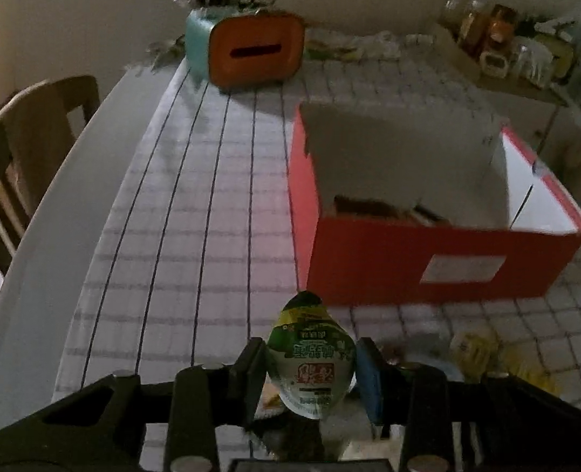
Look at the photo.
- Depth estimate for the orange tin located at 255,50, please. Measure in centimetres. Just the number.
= 66.2
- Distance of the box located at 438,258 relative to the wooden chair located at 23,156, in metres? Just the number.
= 0.705
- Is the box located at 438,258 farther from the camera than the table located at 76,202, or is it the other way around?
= table
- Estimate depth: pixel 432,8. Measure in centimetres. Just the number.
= 100.2
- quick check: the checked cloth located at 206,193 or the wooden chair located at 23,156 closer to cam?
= checked cloth
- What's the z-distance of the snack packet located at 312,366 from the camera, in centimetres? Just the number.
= 13.6
